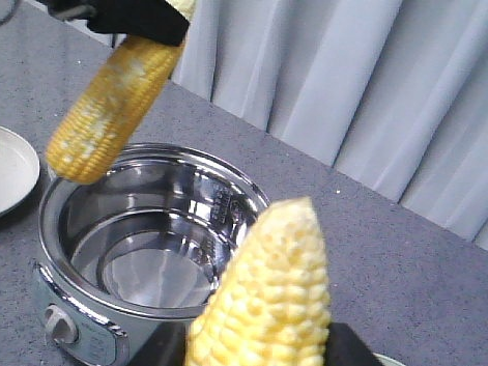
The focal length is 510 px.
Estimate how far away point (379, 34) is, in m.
0.696
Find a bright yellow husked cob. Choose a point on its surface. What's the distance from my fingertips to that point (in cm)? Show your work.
Where the fingertips would meet: pixel (253, 358), depth ≈ 12.0 cm
Bright yellow husked cob: pixel (107, 113), depth ≈ 33.9 cm
Forward = object depth − fingertip depth = 33.9 − 12.0 = 21.9 cm
Right of the fingertips ≈ -9.7 cm
Down from the fingertips ≈ -10.9 cm
Distance = √(forward² + right² + down²) = √(21.9² + (-9.7)² + (-10.9)²) = 26.3 cm
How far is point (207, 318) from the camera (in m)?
0.115
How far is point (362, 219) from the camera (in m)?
0.785
